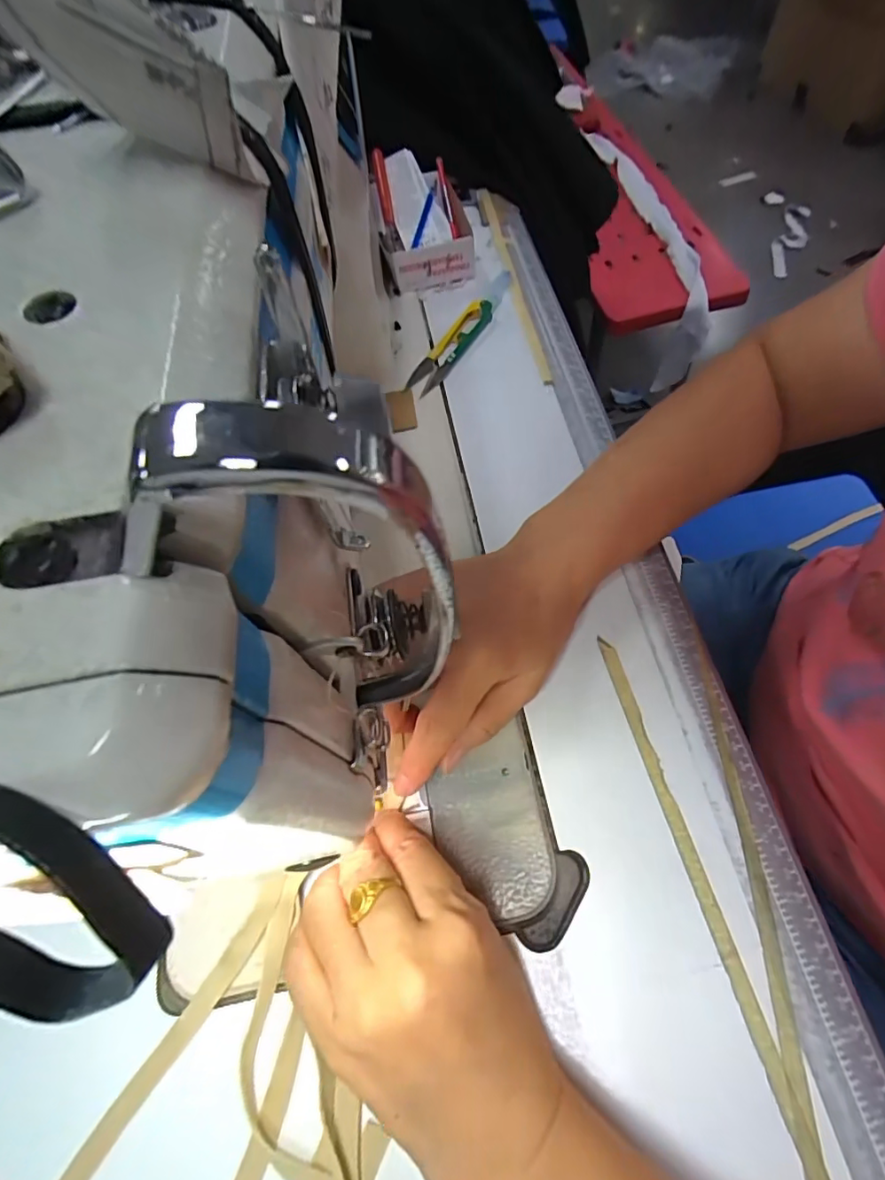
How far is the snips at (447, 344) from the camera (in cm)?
40.5
